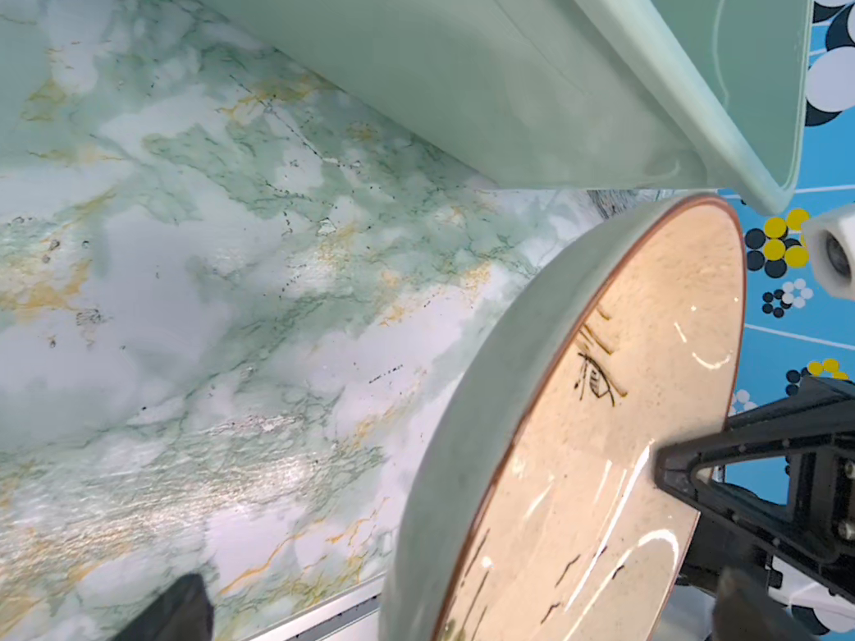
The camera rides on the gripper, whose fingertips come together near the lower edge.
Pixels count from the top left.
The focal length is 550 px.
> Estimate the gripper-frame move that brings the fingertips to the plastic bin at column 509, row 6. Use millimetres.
right 20mm, up 84mm, forward 145mm
